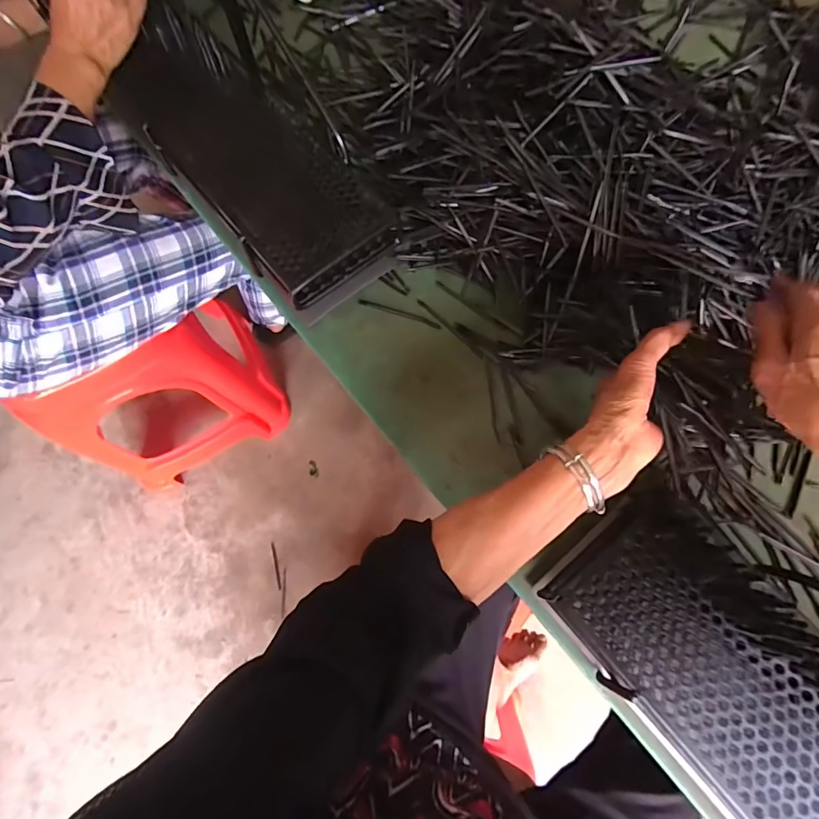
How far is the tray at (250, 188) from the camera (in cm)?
54.9
